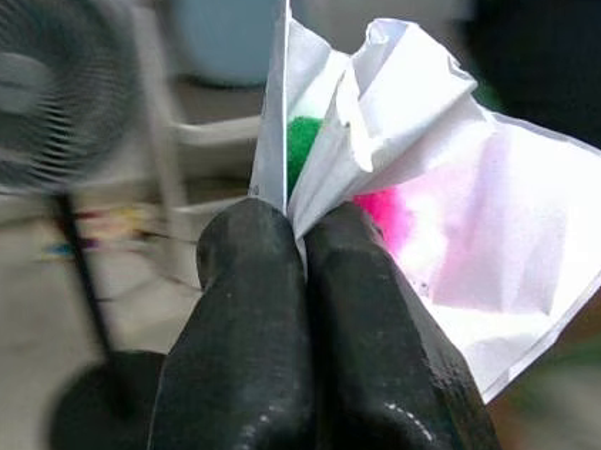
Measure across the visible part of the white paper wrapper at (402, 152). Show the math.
True size ≈ 7.2 cm
Opposite edges: (277, 44), (580, 305)
Size in pixels = √((580 − 277)² + (305 − 44)²) = 400 px
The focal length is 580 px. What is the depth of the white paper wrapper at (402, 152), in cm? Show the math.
Depth = focal length × true size ÷ size in pixels = 580 × 7.2 ÷ 400 = 10.4 cm
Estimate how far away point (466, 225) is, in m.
0.11
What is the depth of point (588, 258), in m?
0.10
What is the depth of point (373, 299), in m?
0.07
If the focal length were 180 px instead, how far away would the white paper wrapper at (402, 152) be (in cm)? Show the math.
Depth = focal length × true size ÷ size in pixels = 180 × 7.2 ÷ 400 = 3.2 cm
